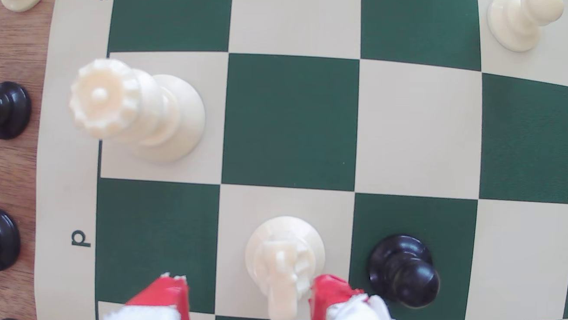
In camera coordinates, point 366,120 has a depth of 14.8 centimeters.
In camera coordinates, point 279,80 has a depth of 14.9 centimeters.
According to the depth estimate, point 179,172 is 15.0 centimeters from the camera.
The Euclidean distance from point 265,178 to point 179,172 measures 2.4 centimeters.
